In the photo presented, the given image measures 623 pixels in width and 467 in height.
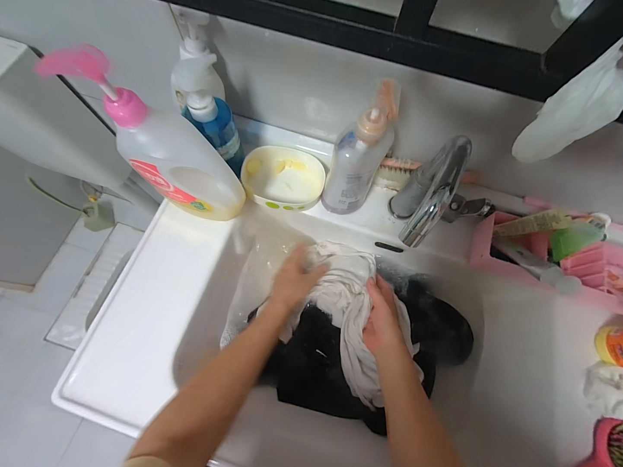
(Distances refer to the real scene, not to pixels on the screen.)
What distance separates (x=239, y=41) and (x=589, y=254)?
60.1 cm

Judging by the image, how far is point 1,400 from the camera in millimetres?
1064

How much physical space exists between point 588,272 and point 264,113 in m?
0.570

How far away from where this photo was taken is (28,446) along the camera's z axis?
119.8cm

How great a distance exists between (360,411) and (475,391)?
210mm

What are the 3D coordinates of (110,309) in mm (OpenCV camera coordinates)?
(-298, 112, 390)

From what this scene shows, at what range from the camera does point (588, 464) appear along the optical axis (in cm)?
34.5

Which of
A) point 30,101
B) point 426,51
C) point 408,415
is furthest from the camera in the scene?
point 30,101

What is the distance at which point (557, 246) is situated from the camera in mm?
389

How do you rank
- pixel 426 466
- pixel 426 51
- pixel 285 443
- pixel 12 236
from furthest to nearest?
pixel 12 236 > pixel 285 443 > pixel 426 466 > pixel 426 51

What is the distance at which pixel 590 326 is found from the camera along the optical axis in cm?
45.2

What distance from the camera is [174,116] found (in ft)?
0.957

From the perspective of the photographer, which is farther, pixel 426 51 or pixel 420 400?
pixel 420 400

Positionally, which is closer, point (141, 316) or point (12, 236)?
point (141, 316)

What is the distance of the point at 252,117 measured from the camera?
1.546ft

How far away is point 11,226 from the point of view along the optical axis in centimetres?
105.8

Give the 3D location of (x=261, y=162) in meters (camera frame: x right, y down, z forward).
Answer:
(-0.091, -0.129, 0.478)

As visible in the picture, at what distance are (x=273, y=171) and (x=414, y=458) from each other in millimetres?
446

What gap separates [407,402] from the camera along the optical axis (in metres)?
0.332

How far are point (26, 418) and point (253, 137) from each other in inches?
65.24

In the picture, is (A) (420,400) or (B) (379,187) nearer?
(A) (420,400)

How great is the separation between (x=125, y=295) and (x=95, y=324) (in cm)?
5.1

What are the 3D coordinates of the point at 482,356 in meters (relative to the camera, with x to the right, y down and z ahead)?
(0.315, 0.227, 0.486)
